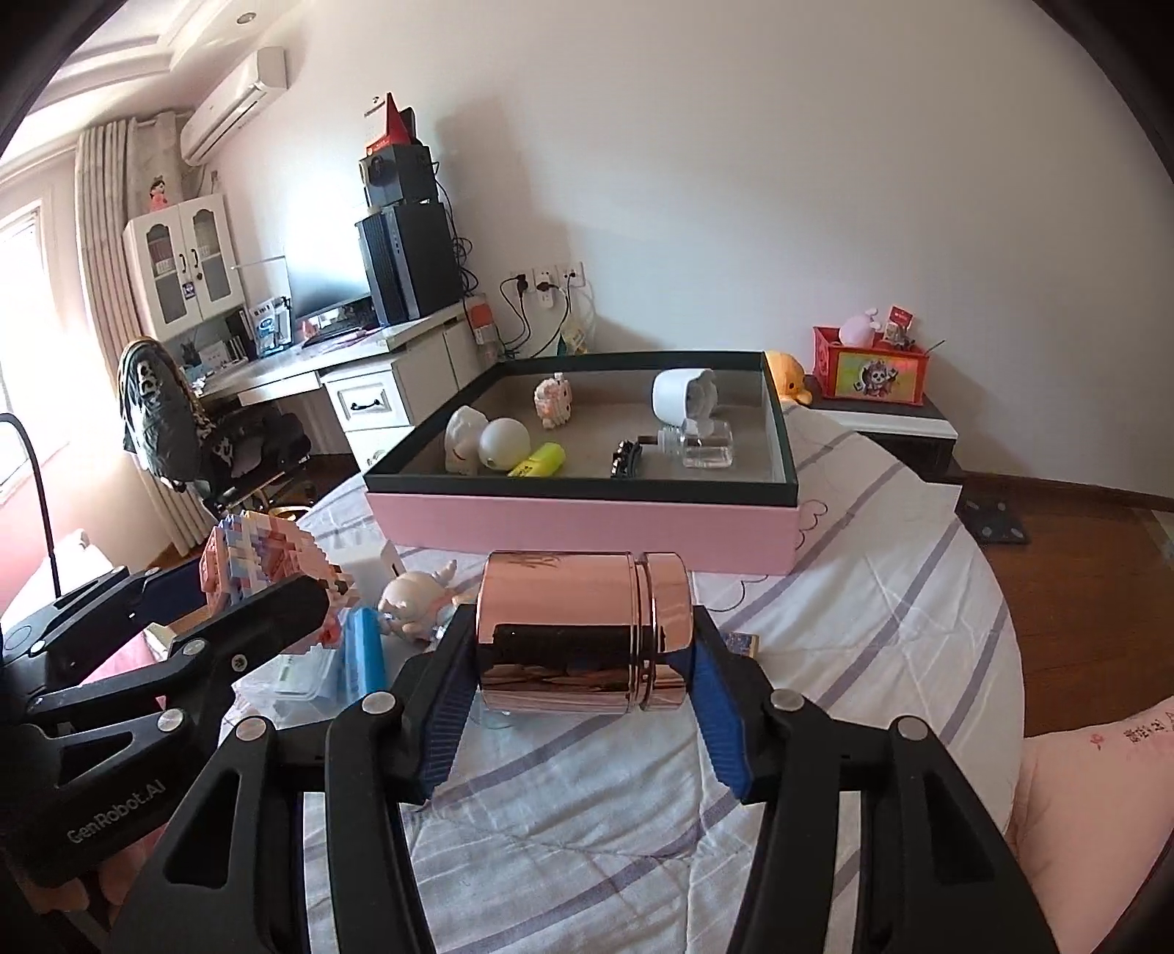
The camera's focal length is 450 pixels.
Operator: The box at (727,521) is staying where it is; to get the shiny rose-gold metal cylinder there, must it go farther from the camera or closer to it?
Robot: Farther
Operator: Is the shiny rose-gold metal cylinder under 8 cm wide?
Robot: Yes
